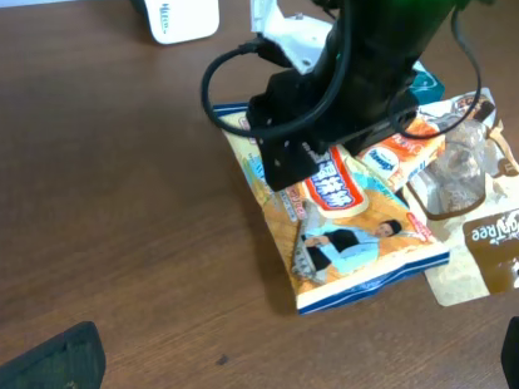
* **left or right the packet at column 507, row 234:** Right.
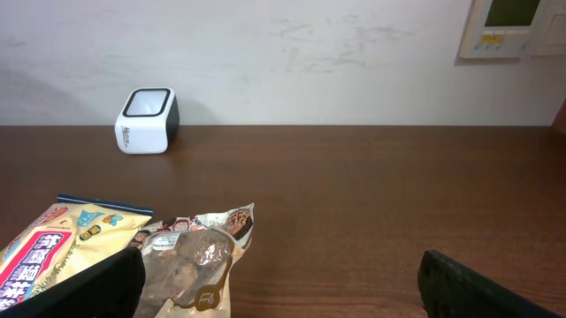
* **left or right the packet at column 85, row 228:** Left.
